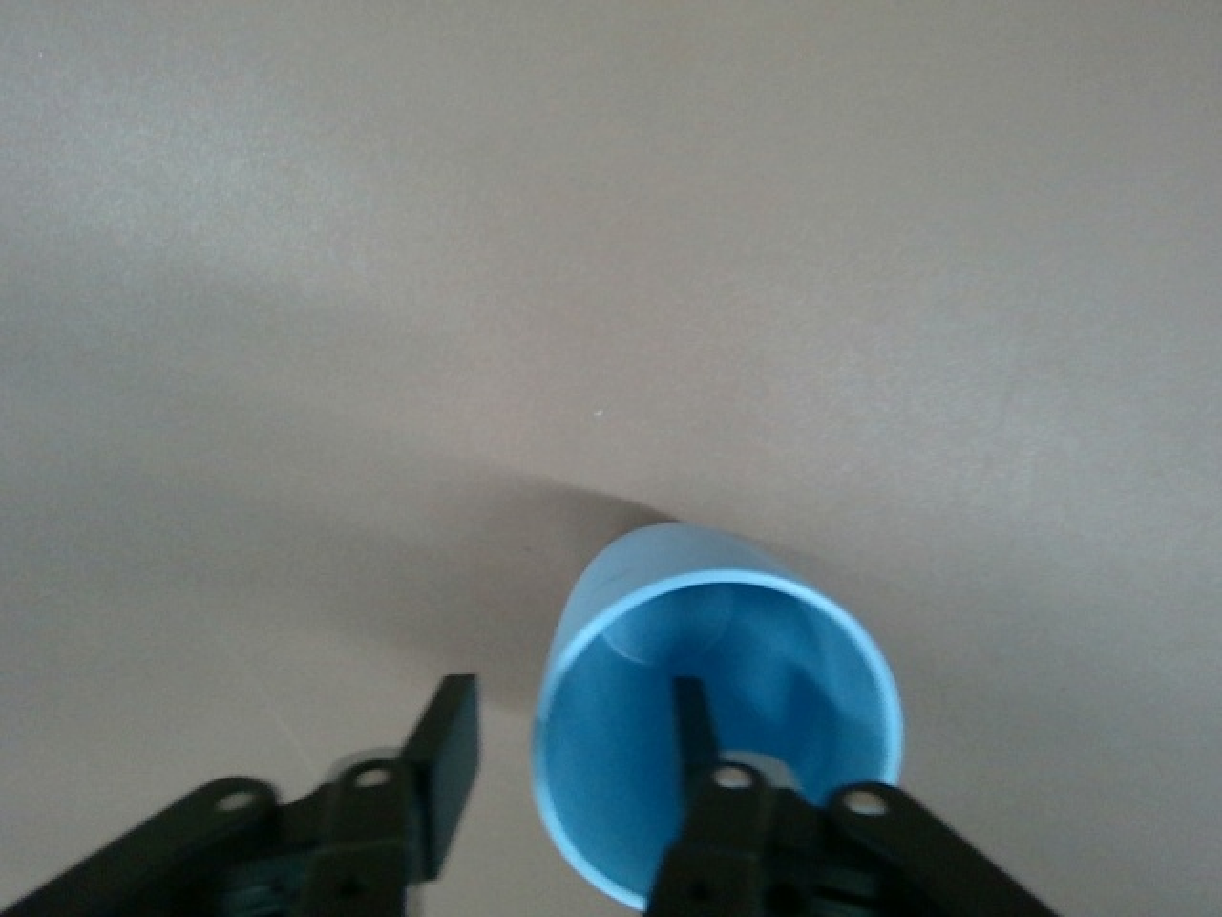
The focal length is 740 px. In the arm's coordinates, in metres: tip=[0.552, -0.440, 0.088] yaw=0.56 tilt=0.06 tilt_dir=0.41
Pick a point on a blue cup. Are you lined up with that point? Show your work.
Blue cup: pixel (600, 717)
Going straight down, the gripper lands at: (570, 746)
Offset right in the picture: about 0.008 m
Offset up in the picture: about -0.008 m, ignoring height (the point only appears above the landing spot because of the viewpoint)
Picture right, in the arm's axes = (cos(yaw), sin(yaw)) = (cos(0.56), sin(0.56)) = (0.847, 0.531)
Picture up, in the arm's axes = (-sin(yaw), cos(yaw)) = (-0.531, 0.847)
Move = offset right * picture right + offset up * picture up = 0.008 * (0.847, 0.531) + (-0.008) * (-0.531, 0.847) = (0.011, -0.003) m
Goal = tip + move = (0.552, -0.440) + (0.011, -0.003) = (0.563, -0.443) m
Distance to move = sqrt(0.011^2 + (-0.003)^2) = 0.011 m
Lined up (within 0.02 m)? 0.011 < 0.02, so yes
